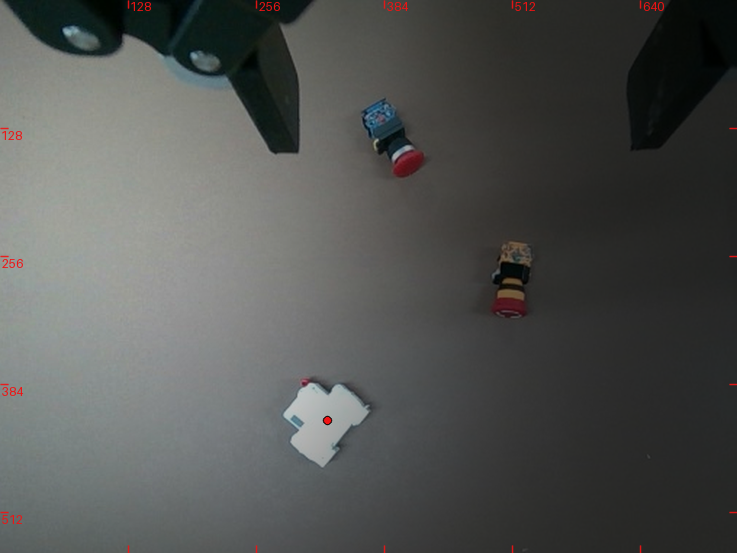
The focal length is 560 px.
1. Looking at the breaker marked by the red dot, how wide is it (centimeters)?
~8.0 centimeters
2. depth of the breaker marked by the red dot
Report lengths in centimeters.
~57.0 centimeters
